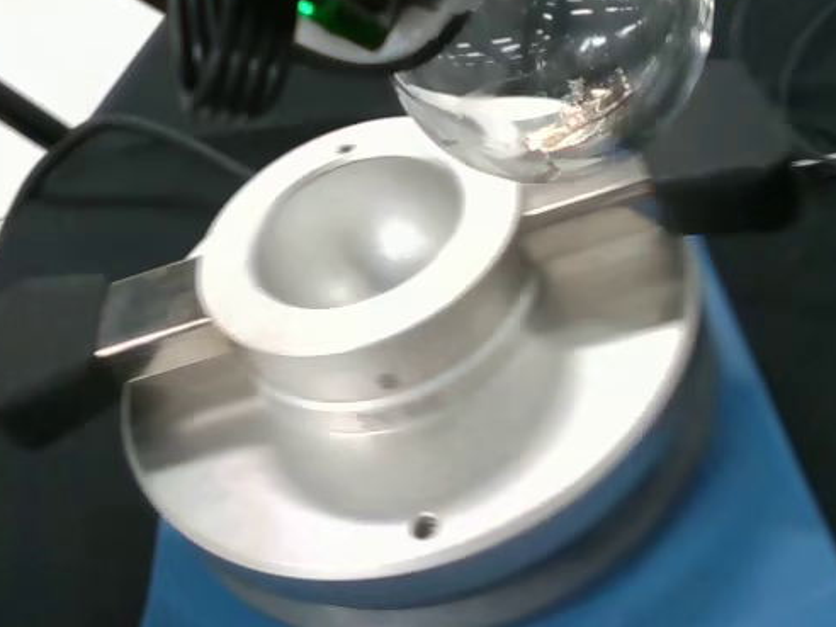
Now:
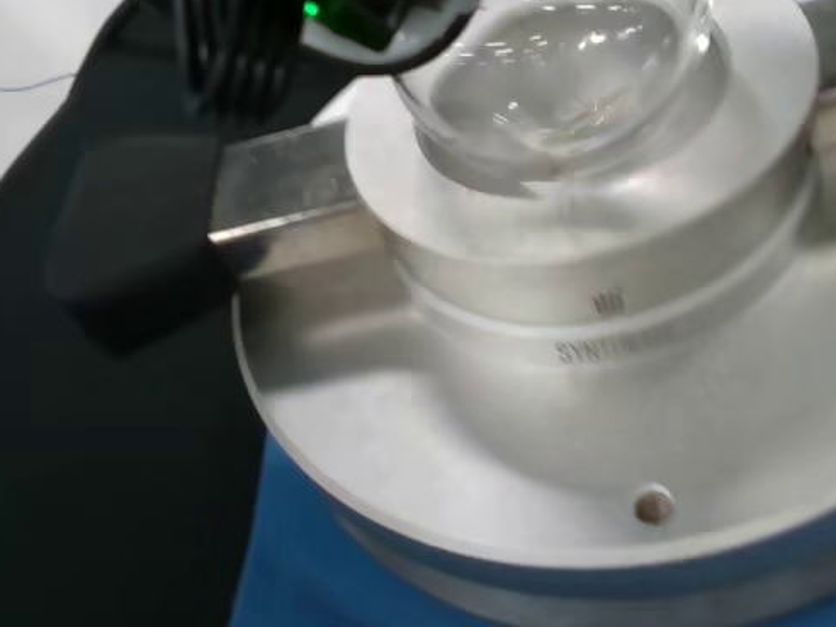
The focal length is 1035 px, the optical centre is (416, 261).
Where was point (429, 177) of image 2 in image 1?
[259, 296]
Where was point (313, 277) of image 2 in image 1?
[184, 380]
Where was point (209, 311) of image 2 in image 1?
[101, 413]
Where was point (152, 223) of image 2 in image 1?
[52, 346]
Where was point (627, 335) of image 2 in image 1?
[407, 404]
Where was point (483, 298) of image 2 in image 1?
[302, 384]
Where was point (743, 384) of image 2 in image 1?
[492, 433]
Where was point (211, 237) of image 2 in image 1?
[97, 353]
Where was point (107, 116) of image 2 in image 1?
[28, 260]
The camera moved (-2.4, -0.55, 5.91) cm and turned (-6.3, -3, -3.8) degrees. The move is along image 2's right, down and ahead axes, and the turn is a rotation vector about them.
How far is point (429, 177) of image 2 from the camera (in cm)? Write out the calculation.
Match in image 1: (259, 296)
Lens distortion: small
Corrected for the turn = (259, 296) rotated by (6.3, 3, 3.8) degrees = (316, 174)
Parallax in x = 316 - 429 = -113 px
Pixels from centre = 316 - 416 = -100 px
Depth = (focal length * move right - pixels from centre * move ahead) / parallax = (1035 * (-2.4) - (-100) * 5.91) / (-113) = (-2484 - (-591)) / (-113) = -1893 / (-113) = 16.8 cm
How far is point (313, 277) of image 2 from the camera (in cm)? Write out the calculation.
Match in image 1: (184, 380)
Lens distortion: small
Corrected for the turn = (184, 380) rotated by (6.3, 3, 3.8) degrees = (238, 252)
Parallax in x = 238 - 313 = -75 px
Pixels from centre = 238 - 416 = -178 px
Depth = (focal length * move right - pixels from centre * move ahead) / parallax = (1035 * (-2.4) - (-178) * 5.91) / (-75) = (-2484 - (-1051.98)) / (-75) = -1432.02 / (-75) = 19.1 cm
